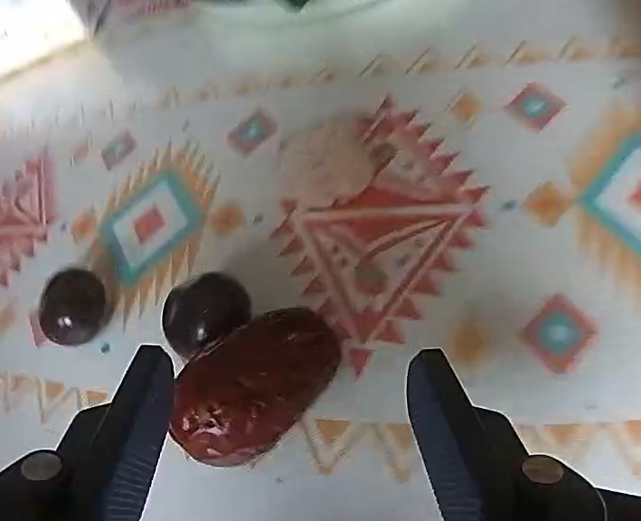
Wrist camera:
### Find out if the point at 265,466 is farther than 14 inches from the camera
No

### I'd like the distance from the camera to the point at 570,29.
8.0 inches

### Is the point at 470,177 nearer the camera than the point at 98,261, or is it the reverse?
The point at 470,177

